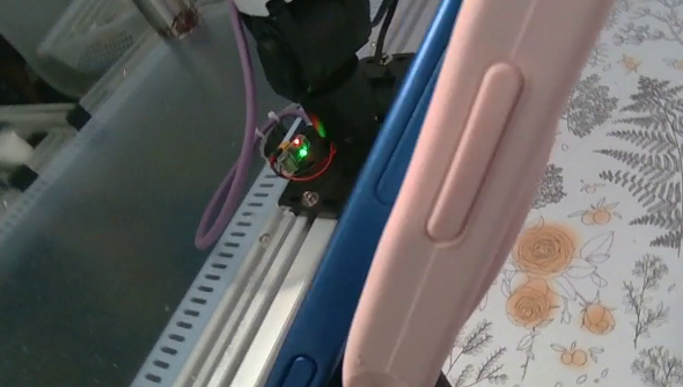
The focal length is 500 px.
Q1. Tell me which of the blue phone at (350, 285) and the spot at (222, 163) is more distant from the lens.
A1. the spot at (222, 163)

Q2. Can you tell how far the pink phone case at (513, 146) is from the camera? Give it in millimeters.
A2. 44mm

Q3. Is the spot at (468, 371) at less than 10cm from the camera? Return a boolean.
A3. false

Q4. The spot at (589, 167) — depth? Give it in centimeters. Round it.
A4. 34cm

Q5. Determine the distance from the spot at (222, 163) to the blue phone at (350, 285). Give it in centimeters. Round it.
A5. 48cm

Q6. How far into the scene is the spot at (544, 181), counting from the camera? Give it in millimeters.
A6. 345mm

